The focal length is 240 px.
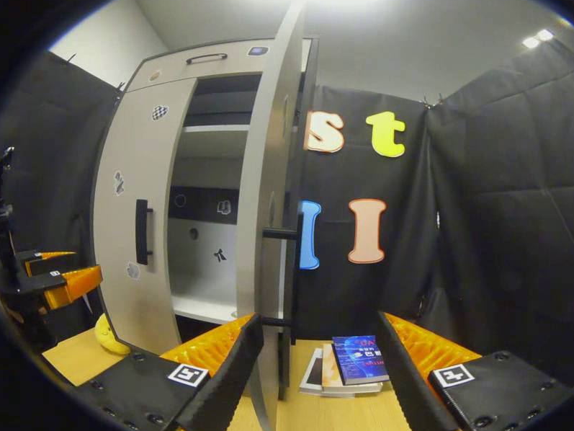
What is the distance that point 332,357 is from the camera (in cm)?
58.2

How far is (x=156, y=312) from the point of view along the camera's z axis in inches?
14.66

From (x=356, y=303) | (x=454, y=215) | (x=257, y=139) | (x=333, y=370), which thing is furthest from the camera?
(x=356, y=303)

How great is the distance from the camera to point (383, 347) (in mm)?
110

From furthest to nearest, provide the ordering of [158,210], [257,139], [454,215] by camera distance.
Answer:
[454,215] → [158,210] → [257,139]

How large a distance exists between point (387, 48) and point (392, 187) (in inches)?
40.38

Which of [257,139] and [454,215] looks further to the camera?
[454,215]

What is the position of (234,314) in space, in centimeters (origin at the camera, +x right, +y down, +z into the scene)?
(-12.8, 25.5, 48.1)

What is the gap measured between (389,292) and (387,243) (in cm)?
24.3

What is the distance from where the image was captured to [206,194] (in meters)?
0.715

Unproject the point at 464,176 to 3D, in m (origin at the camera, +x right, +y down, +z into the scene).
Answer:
(0.587, -0.154, 0.602)

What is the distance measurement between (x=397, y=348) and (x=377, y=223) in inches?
33.19

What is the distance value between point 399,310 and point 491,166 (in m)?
0.731

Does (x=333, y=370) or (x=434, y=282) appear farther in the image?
(x=434, y=282)

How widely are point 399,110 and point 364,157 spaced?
35.6 cm

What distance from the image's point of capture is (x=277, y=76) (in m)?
0.159

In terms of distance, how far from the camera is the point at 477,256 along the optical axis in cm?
52.7

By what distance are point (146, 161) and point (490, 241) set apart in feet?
2.887

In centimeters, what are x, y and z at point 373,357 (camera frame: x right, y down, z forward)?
(22.9, 46.2, 51.2)

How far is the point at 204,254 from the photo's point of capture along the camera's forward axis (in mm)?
719

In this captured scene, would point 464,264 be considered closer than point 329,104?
Yes

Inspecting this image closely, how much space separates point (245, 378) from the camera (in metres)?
0.095

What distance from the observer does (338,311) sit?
86.1 cm
